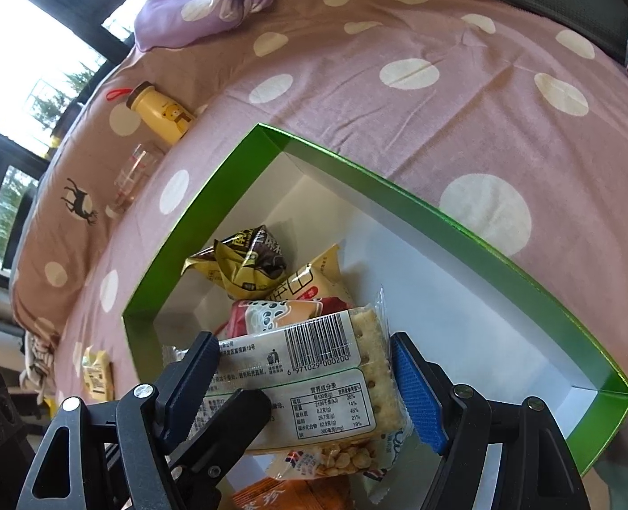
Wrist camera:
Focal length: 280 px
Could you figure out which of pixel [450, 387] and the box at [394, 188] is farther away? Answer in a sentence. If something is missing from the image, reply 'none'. Between pixel [450, 387] and the box at [394, 188], the greater distance from the camera belongs to the box at [394, 188].
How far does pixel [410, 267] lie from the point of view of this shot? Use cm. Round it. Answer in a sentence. By my estimate, pixel [410, 267] is 17 centimeters from the camera.
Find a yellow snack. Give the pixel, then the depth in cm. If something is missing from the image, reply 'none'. [97, 372], 28 centimeters
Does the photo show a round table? No.
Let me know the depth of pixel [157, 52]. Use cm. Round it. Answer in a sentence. Pixel [157, 52] is at a depth of 34 centimeters.
